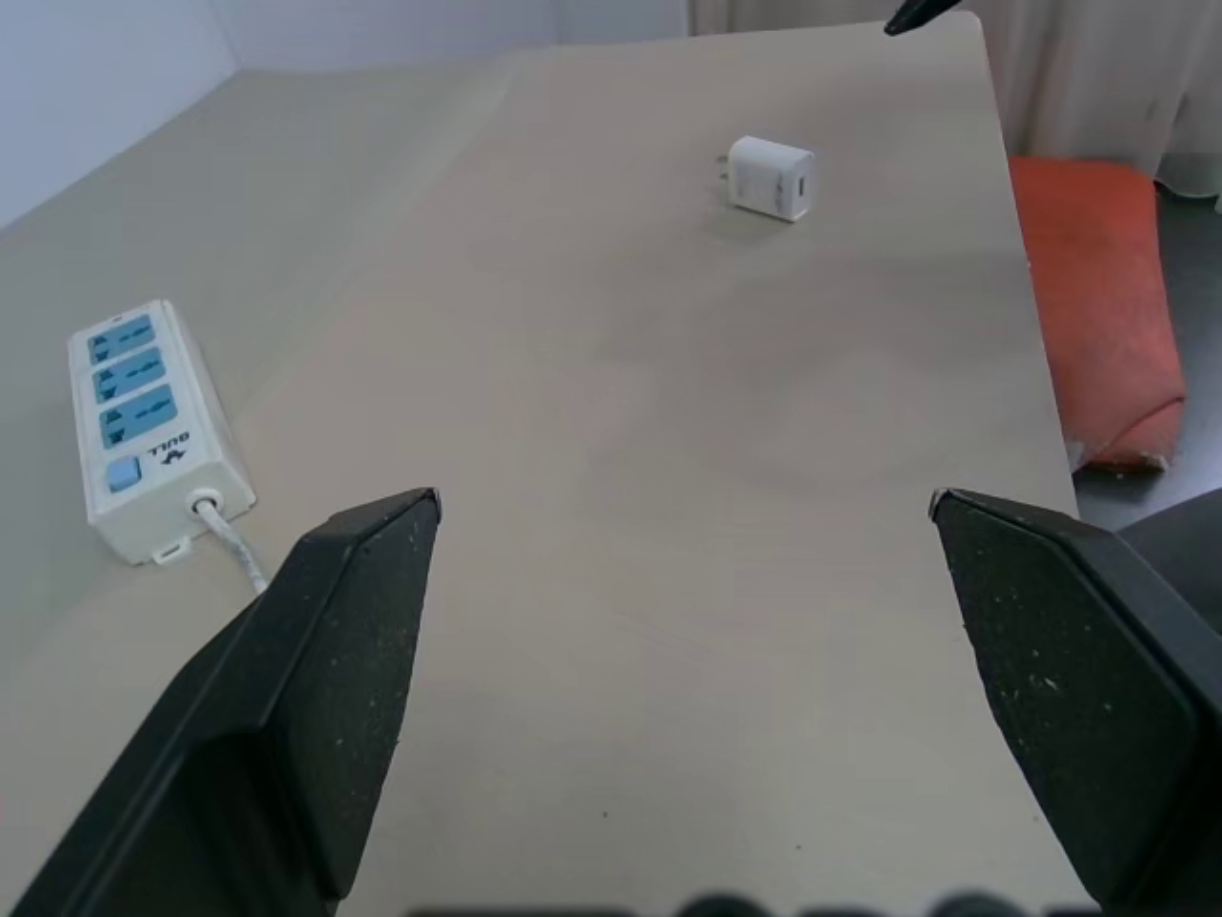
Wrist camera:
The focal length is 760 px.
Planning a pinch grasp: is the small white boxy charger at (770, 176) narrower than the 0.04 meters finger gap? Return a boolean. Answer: false
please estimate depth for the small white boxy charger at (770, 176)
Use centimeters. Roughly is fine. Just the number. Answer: 42
